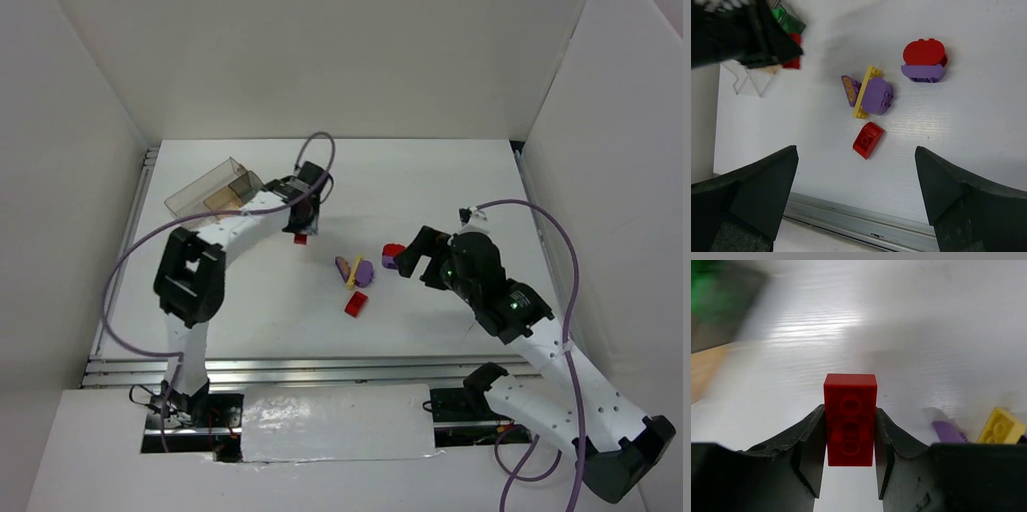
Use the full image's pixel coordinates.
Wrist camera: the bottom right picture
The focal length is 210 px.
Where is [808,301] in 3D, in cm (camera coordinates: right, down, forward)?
(-4.6, -7.8, 18.4)

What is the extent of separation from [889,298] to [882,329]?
2.7 cm

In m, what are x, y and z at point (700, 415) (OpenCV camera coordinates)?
(-0.181, 0.031, 0.233)

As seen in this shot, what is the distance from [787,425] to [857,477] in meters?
0.103

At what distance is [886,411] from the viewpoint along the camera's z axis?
214mm

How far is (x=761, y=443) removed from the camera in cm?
7.9

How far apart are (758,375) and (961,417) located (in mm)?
213

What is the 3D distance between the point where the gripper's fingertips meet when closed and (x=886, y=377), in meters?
0.068

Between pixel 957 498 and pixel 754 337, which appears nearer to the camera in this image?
pixel 957 498

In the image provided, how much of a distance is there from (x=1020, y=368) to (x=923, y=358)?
9.1 cm

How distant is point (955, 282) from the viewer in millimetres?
171

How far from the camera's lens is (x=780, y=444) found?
0.079 m

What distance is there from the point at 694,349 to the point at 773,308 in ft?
0.240

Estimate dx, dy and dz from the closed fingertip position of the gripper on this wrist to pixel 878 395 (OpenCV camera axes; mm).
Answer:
(26, -9, 60)

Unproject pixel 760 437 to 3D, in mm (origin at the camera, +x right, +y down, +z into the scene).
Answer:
(-115, 58, 238)

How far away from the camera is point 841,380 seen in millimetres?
127

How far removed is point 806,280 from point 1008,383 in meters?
0.210

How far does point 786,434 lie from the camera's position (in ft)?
0.299

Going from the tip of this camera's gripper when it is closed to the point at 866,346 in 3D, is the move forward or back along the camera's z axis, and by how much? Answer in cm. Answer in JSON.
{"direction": "forward", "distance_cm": 4.4}

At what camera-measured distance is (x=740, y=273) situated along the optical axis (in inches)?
5.38

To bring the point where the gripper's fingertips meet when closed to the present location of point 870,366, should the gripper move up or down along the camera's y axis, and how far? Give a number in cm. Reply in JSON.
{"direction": "up", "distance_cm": 3.8}

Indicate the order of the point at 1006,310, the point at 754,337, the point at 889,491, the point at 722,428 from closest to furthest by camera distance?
1. the point at 889,491
2. the point at 1006,310
3. the point at 754,337
4. the point at 722,428

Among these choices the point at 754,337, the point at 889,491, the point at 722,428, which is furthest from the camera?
the point at 722,428

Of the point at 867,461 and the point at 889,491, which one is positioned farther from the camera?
the point at 867,461

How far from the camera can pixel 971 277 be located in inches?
6.65

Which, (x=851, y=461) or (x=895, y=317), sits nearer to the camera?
(x=851, y=461)

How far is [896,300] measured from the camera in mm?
179
